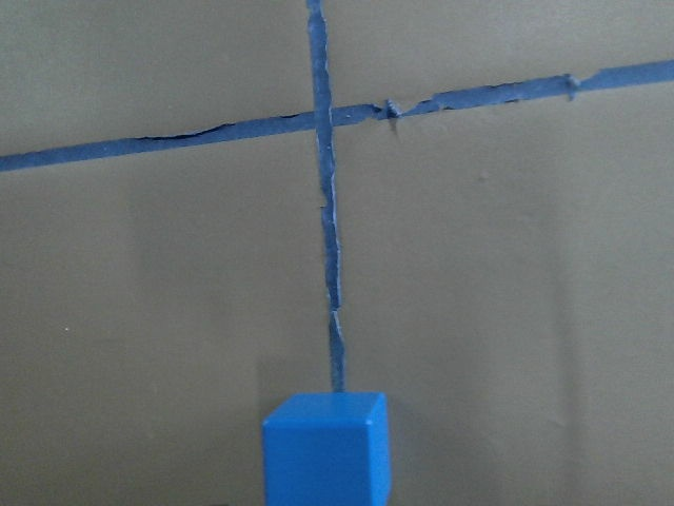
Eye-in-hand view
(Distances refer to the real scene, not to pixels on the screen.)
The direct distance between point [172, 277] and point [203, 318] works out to 0.03 m.
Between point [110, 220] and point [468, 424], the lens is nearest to point [468, 424].
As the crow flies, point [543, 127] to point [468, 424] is 0.15 m.
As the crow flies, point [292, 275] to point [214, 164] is 0.08 m.
